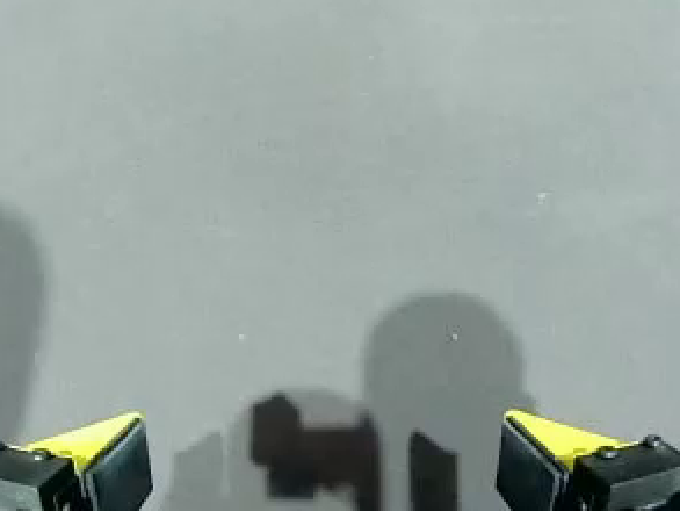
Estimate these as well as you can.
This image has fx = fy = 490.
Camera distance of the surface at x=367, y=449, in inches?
I'd estimate 8.2 inches.
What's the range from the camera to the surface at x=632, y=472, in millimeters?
The depth is 66 millimeters.
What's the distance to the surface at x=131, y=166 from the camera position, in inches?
Depth: 10.1 inches.
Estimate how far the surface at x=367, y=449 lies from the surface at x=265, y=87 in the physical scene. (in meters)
Close to 0.200 meters.
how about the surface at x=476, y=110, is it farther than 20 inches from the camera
no
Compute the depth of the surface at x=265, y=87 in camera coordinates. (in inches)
I'd estimate 10.6 inches.
